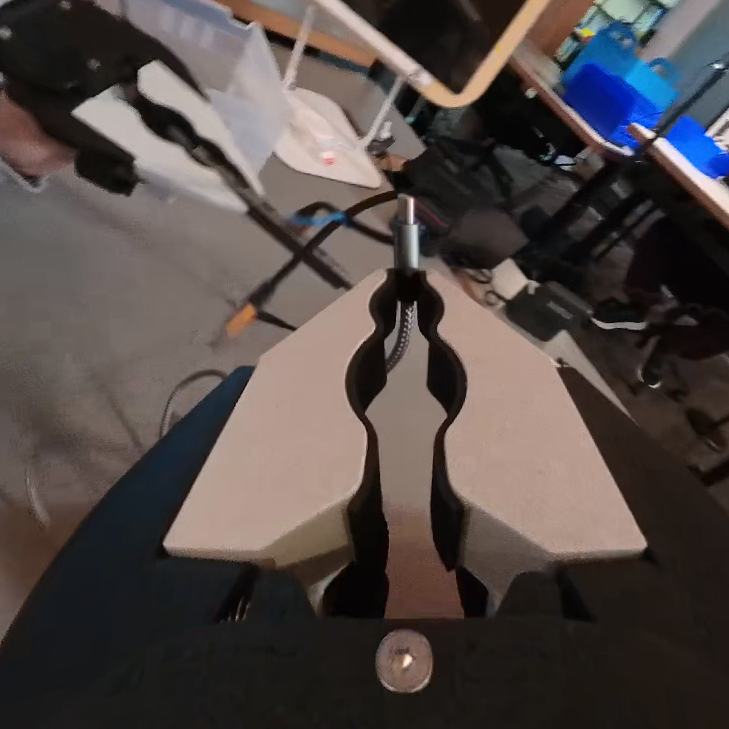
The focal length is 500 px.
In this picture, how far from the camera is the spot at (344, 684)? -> roughly 5.2 cm
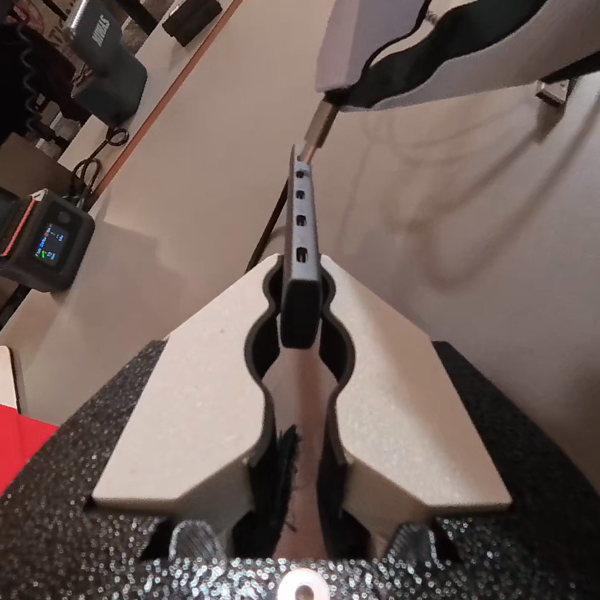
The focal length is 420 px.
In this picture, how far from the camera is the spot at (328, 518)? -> roughly 16.2 cm
